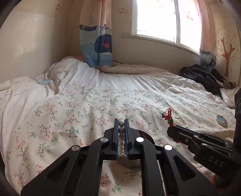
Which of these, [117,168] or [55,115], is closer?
[117,168]

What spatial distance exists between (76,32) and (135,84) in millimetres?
1047

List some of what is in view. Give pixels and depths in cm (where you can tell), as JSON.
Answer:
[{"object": "floral bedspread", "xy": [90, 111], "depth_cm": 37.1}, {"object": "white bead bracelet", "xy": [121, 135]}, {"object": "small round lid", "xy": [221, 119]}, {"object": "whale-print curtain", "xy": [98, 49], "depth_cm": 82.0}]

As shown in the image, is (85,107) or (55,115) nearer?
(55,115)

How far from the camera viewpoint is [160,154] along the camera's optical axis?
0.062 metres

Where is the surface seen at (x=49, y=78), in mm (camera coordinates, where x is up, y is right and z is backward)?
(151, -527, -544)

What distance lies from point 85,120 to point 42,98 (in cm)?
22.3

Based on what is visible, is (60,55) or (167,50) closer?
(60,55)

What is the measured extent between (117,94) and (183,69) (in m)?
1.015

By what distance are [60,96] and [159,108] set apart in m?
0.473

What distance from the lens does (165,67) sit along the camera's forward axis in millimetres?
1037

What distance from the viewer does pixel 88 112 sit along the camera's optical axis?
0.370 metres

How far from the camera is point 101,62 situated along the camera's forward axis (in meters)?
0.866

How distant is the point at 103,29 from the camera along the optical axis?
0.743 m

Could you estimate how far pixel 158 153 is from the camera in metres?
0.063

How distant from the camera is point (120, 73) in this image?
885mm

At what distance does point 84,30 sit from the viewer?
0.697 m

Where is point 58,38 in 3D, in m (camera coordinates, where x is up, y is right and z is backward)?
(0.624, -0.641, -0.651)
